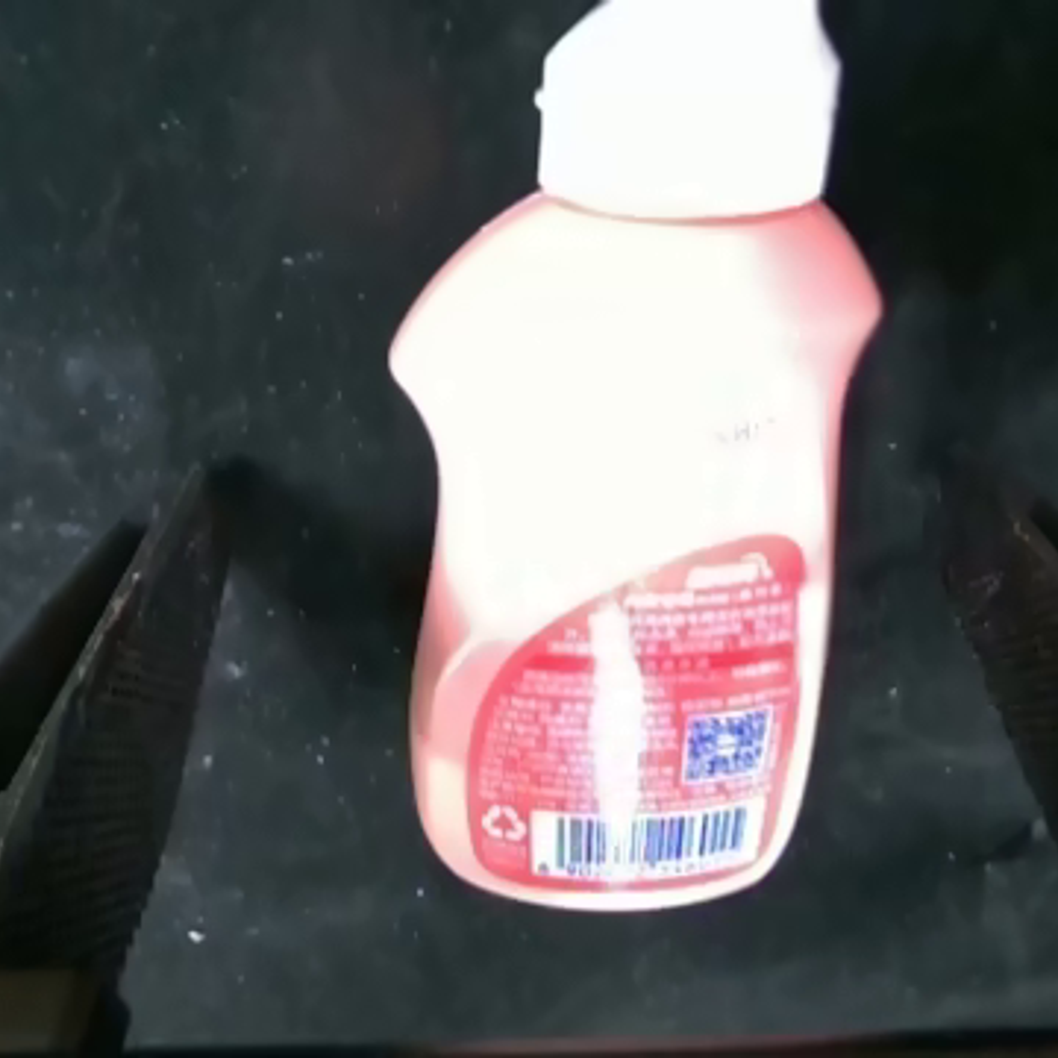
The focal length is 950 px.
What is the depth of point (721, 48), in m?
0.08
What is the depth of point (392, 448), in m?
0.12
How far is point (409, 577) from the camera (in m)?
0.14
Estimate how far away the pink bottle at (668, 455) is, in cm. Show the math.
Actual size ≈ 4.4 cm
Edge pixels: (436, 455), (839, 455)
Apparent size = 839 - 436 = 403 px
Depth = focal length · actual size / apparent size = 950 · 4.4 / 403 = 10.4 cm
